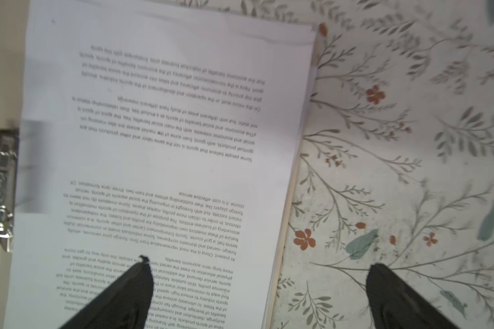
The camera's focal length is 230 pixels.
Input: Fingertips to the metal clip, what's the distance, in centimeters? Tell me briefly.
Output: Approximately 20.3 cm.
